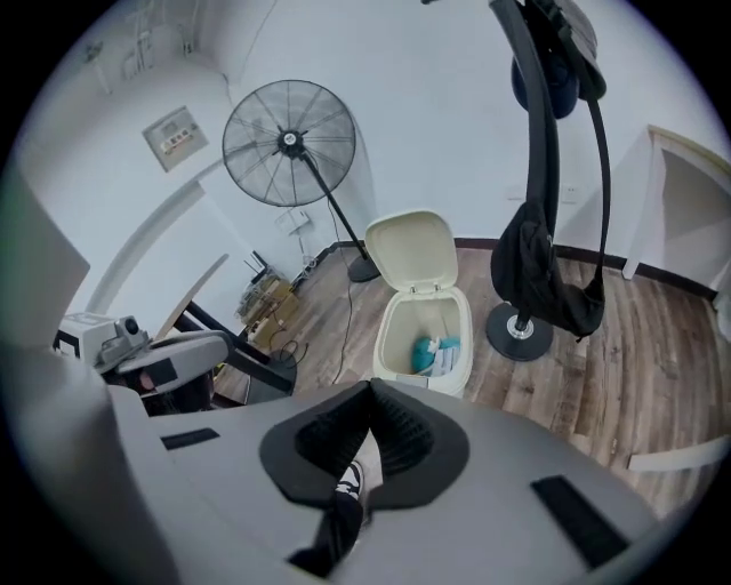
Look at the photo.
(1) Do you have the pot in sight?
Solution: Nope.
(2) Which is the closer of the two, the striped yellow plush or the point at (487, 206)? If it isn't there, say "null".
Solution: null
